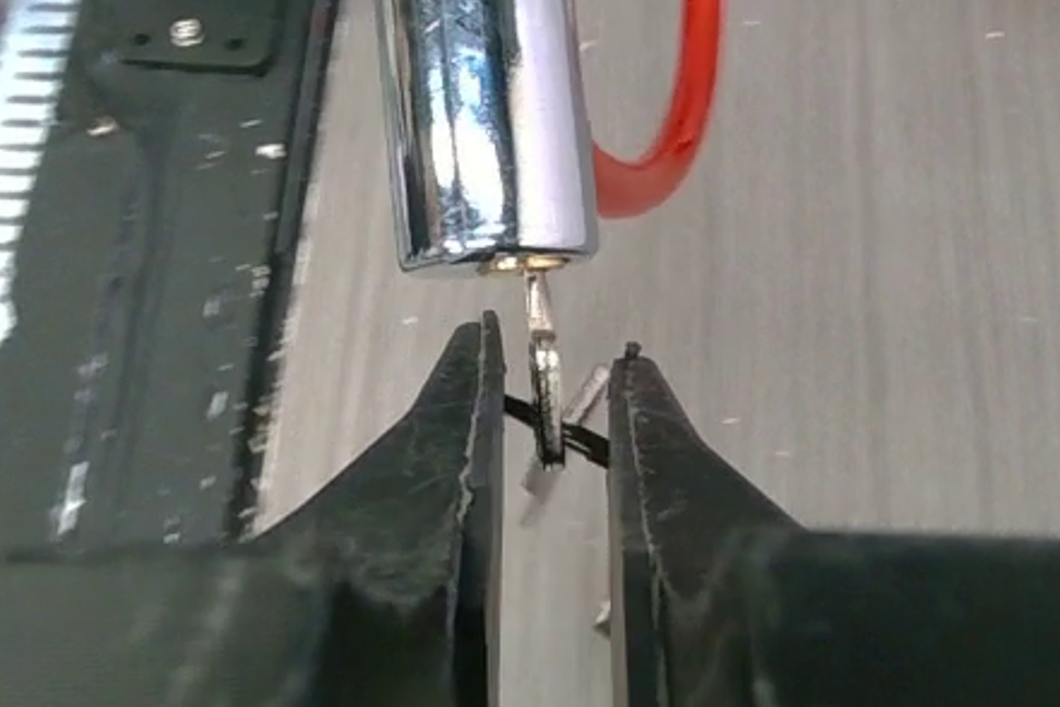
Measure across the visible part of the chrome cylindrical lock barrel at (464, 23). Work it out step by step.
Real size ≈ 2.3 cm
Edge pixels: (380, 31), (572, 14)
Size in the image = sqrt((572 - 380)^2 + (31 - 14)^2) = 193 px
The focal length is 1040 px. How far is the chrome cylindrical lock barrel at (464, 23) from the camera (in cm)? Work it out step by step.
Distance from the camera = focal length * real size / size in the image = 1040 * 2.3 / 193 = 12.4 cm
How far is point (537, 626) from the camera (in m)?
0.084
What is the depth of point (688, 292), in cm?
41.8
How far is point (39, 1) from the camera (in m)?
0.452
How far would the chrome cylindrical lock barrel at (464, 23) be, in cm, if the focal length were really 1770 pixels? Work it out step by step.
Distance from the camera = focal length * real size / size in the image = 1770 * 2.3 / 193 = 21.1 cm
